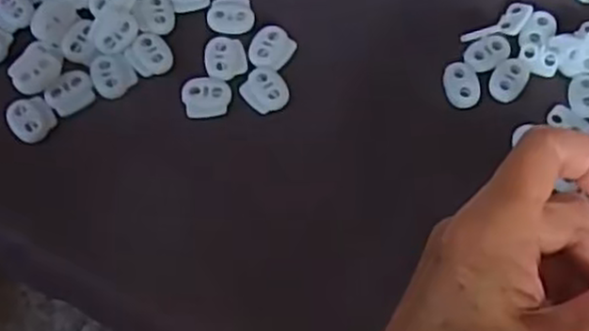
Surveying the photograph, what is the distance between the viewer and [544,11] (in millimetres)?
348

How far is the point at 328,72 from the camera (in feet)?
1.13

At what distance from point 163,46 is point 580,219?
0.20 meters

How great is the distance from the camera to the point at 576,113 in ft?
1.08

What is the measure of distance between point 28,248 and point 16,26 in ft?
0.37

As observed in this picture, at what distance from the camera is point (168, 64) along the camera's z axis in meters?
0.35

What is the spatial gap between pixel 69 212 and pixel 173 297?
62mm

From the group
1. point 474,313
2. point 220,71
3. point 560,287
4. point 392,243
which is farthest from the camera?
point 220,71

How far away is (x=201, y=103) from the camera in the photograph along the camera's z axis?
1.120 feet

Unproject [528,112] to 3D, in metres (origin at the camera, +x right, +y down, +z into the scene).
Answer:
(0.108, -0.024, 0.334)

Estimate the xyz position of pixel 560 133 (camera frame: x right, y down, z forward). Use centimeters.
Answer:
(9.6, -1.1, 25.9)

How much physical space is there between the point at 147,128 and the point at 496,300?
18.2cm

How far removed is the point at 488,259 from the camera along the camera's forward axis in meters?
0.24

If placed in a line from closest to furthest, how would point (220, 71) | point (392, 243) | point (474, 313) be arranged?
point (474, 313)
point (392, 243)
point (220, 71)

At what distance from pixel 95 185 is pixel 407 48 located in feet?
0.52

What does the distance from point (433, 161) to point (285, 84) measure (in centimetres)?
7.7

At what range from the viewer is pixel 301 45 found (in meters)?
0.35

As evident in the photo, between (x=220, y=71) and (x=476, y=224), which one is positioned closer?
(x=476, y=224)

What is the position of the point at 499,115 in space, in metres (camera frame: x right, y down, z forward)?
(0.094, -0.023, 0.333)

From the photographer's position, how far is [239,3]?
36.0 centimetres

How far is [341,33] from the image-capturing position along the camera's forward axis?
1.155ft

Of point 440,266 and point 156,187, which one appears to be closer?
point 440,266

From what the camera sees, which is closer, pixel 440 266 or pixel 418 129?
pixel 440 266
